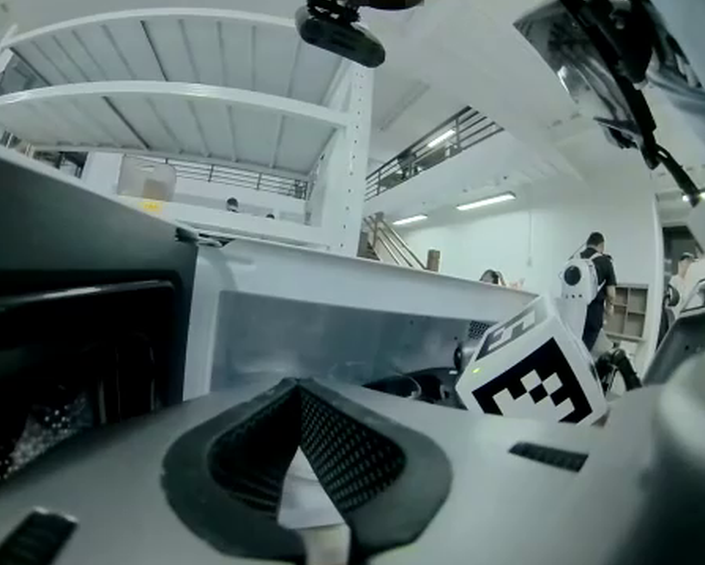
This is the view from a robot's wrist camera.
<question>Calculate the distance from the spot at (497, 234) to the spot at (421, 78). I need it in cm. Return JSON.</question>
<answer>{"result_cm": 308.9}</answer>
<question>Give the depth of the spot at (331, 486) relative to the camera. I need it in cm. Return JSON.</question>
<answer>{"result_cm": 7.6}</answer>
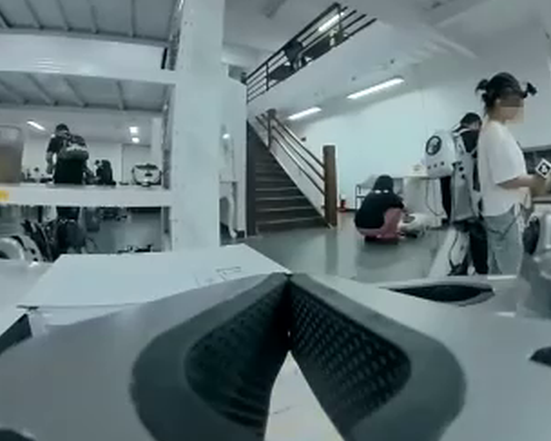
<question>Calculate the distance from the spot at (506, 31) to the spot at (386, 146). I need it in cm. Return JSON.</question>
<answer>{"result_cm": 245.3}</answer>
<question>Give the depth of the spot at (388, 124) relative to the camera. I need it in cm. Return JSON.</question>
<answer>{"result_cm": 404.0}</answer>
